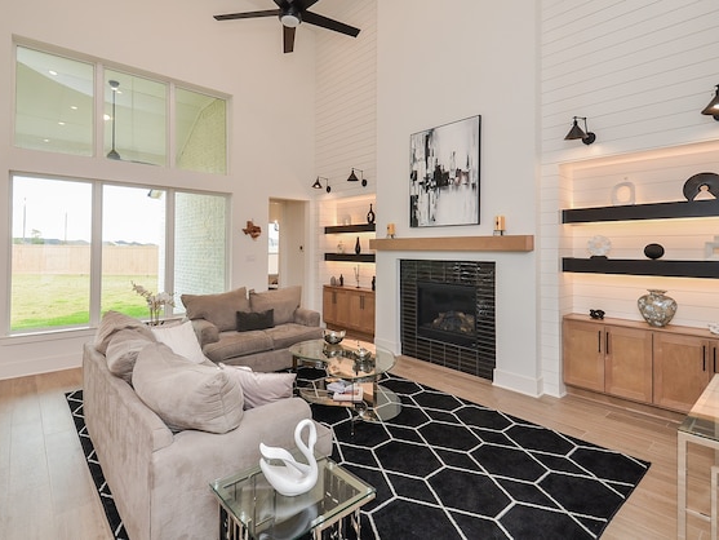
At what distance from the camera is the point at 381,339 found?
18.5ft

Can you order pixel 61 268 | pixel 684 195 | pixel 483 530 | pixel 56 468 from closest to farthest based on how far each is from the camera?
pixel 483 530, pixel 56 468, pixel 684 195, pixel 61 268

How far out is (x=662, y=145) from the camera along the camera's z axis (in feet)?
10.7

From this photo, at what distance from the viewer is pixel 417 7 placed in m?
5.06

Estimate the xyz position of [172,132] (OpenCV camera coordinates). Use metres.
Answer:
(-2.86, -2.10, 5.71)

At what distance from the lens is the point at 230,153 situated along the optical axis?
20.7 ft

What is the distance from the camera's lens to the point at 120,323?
286 cm

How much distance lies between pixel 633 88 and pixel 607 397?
9.54 ft

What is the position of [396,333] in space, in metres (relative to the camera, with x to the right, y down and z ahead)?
(0.54, 0.93, 5.43)

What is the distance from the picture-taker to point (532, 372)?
3.96 m

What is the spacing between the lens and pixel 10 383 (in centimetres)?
423

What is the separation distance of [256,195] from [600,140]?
16.7ft

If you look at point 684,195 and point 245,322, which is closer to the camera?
point 684,195

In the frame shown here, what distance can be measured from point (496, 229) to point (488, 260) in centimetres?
38

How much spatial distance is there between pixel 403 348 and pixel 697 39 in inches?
172

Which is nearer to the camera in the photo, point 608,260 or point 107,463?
point 107,463

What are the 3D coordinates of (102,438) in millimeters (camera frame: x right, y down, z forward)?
(-1652, 1083, 2399)

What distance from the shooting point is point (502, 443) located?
291cm

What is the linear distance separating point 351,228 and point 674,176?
4.37m

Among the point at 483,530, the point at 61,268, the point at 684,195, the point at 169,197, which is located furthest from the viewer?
the point at 169,197

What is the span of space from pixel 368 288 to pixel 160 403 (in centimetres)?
501

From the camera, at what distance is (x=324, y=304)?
7114 millimetres

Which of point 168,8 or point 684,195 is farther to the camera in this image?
point 168,8
